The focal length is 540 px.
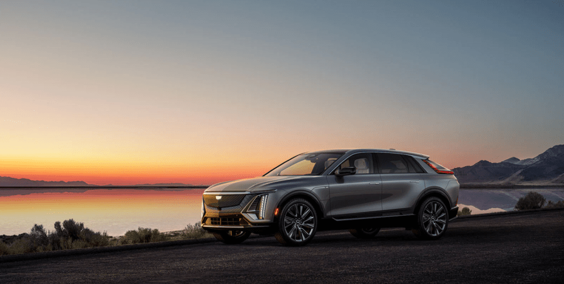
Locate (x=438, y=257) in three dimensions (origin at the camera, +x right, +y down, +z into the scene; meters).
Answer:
(2.51, 1.86, 8.62)

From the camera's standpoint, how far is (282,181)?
1045 centimetres

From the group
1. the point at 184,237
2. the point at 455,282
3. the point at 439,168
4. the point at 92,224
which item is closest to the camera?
the point at 455,282

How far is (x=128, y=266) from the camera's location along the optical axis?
836 centimetres

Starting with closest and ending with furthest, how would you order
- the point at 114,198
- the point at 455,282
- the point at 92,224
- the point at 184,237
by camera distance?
the point at 455,282 < the point at 184,237 < the point at 92,224 < the point at 114,198

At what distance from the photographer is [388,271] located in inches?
287

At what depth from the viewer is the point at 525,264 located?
7.83 meters

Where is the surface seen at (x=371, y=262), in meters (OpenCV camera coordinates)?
(1.36, 1.82, 8.17)

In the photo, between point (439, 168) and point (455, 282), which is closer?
point (455, 282)

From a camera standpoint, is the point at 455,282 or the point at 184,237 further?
the point at 184,237

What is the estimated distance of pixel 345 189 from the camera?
10883mm

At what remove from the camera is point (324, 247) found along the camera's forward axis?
10320 millimetres

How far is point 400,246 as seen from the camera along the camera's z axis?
10.5 meters

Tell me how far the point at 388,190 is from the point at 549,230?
4.87 m

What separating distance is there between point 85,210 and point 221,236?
34472 mm

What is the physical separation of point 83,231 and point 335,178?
8643 mm

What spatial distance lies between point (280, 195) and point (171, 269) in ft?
9.69

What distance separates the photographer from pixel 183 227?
2691 cm

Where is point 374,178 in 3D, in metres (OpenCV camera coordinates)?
(1.95, 0.77, 11.36)

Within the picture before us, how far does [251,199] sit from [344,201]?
1951 mm

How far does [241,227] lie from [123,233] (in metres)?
15.6

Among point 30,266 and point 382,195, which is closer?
point 30,266

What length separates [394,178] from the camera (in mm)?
11641
